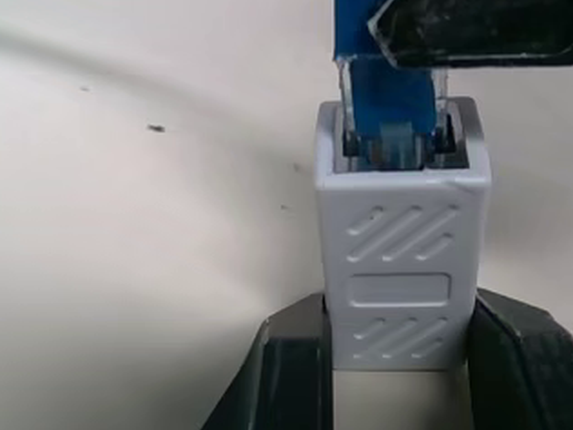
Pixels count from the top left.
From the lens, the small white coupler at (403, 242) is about 0.085 m away.
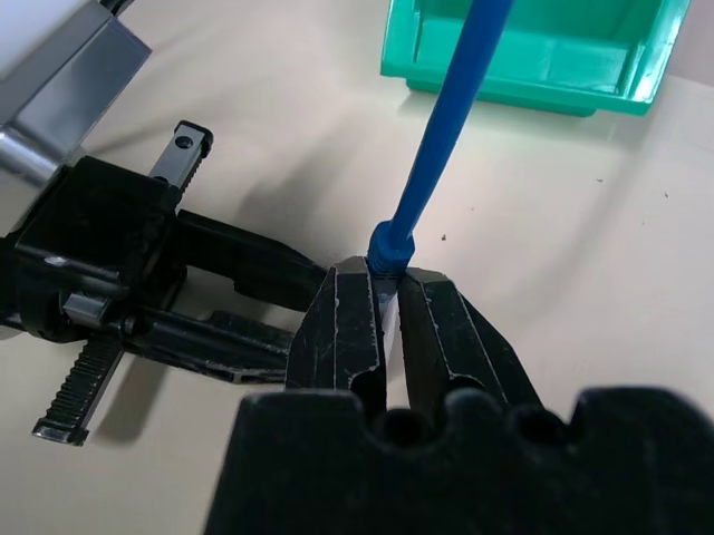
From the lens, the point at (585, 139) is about 0.220 m away.
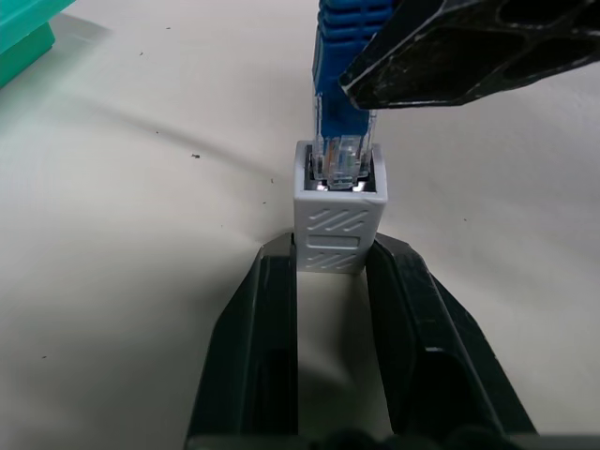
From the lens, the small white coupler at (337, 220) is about 0.084 m away.
